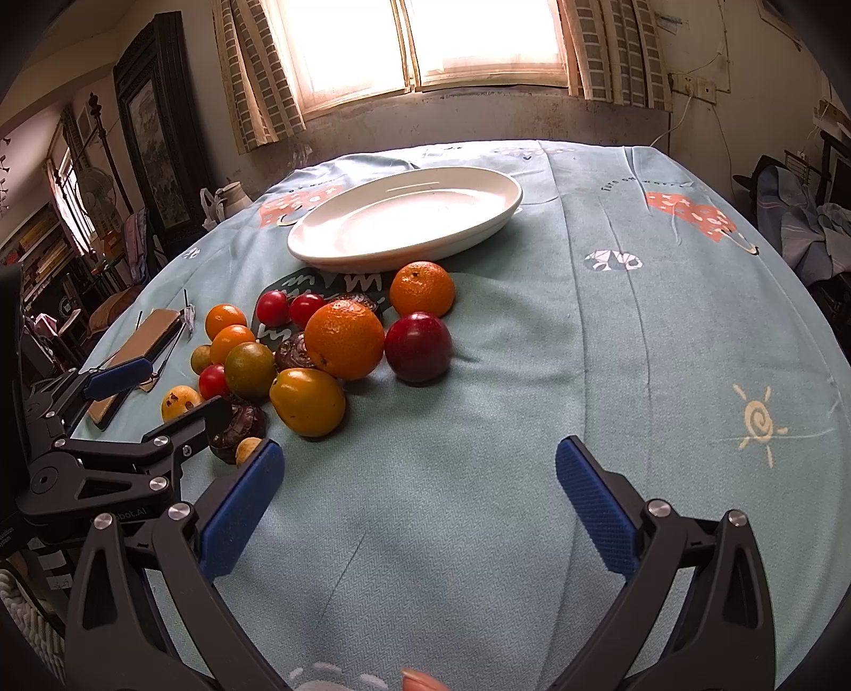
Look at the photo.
(1) Could you tell me the width of the biggest orange at (x=344, y=337)?
Solution: 4.6 centimetres
(2) What distance separates the biggest orange at (x=344, y=337) from the white plate at (x=385, y=224)?
Solution: 22.8 centimetres
